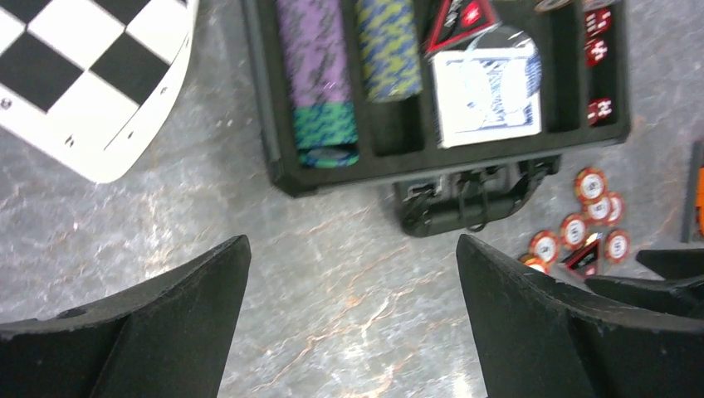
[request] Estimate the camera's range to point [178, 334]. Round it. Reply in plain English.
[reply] Seen from the camera, point [178, 334] lies at a depth of 9 cm.
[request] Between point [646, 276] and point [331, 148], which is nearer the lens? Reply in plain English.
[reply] Of point [331, 148] and point [646, 276], the camera is closer to point [331, 148].
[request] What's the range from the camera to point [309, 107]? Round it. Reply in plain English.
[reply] Point [309, 107] appears at a camera distance of 22 cm.
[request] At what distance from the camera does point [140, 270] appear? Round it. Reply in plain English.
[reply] Point [140, 270] is at a depth of 25 cm.
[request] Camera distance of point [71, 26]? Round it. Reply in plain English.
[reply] The camera sees point [71, 26] at a depth of 23 cm.
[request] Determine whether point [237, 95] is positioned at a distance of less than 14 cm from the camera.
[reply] No.
